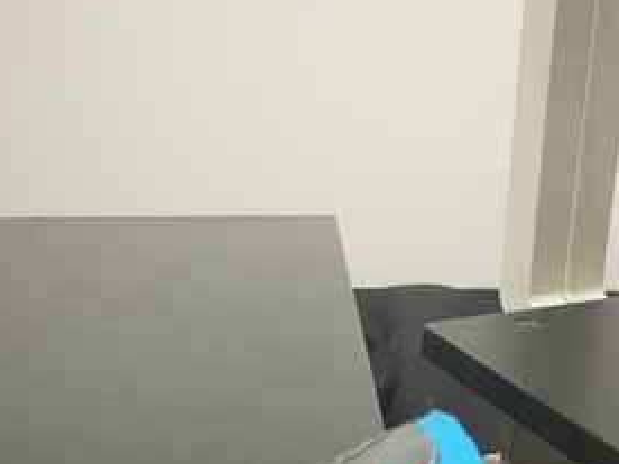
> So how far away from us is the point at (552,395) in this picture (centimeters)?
From the viewpoint of this photo, the point at (552,395) is 28.9 centimeters away.
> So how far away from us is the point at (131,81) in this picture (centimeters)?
From the viewpoint of this photo, the point at (131,81) is 105.2 centimeters away.
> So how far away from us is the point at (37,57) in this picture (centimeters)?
From the viewpoint of this photo, the point at (37,57) is 104.0 centimeters away.
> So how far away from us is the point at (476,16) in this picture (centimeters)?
From the viewpoint of this photo, the point at (476,16) is 105.3 centimeters away.
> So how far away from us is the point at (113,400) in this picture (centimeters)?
From the viewpoint of this photo, the point at (113,400) is 34.9 centimeters away.
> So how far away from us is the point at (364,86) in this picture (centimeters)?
From the viewpoint of this photo, the point at (364,86) is 106.5 centimeters away.
